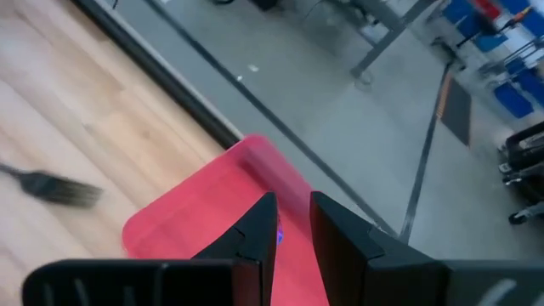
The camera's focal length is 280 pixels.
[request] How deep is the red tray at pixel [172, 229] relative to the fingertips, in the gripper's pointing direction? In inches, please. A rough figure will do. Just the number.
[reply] 6
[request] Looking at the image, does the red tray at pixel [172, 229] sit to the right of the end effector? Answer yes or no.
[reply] no
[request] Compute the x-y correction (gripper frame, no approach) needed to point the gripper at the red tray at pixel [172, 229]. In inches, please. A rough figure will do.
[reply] left 4; down 5
